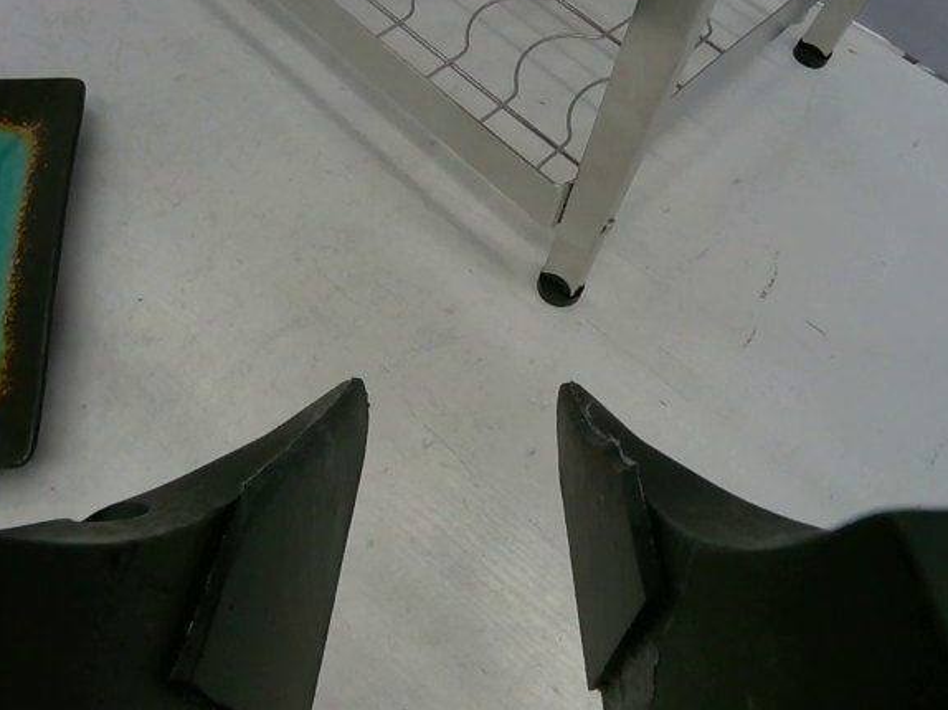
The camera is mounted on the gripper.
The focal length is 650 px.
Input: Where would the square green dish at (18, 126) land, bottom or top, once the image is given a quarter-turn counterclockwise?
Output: bottom
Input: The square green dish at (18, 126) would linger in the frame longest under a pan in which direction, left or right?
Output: left
